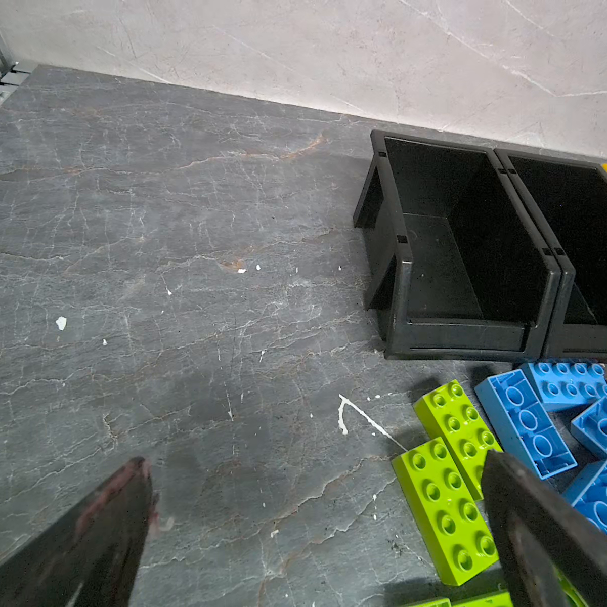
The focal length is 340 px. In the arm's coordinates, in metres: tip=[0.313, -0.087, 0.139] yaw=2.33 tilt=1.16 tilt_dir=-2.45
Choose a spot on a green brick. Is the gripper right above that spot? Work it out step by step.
Green brick: pixel (454, 532)
Going straight down, the gripper lands at: (281, 540)
Gap right in the image ≈ 0.095 m
Gap up in the image ≈ 0.002 m
Image right, in the arm's axes = (cos(yaw), sin(yaw)) = (cos(2.33), sin(2.33)) = (-0.688, 0.725)
Image up, in the arm's axes = (-sin(yaw), cos(yaw)) = (-0.725, -0.688)
Move = gap right * image right + gap up * image up = 0.095 * (-0.688, 0.725) + 0.002 * (-0.725, -0.688) = (-0.067, 0.067) m
Goal = tip + move = (0.313, -0.087) + (-0.067, 0.067) = (0.246, -0.020) m
Distance to move = sqrt((-0.067)^2 + 0.067^2) = 0.095 m
Lined up (within 0.02 m)? 0.095 >= 0.02, so no
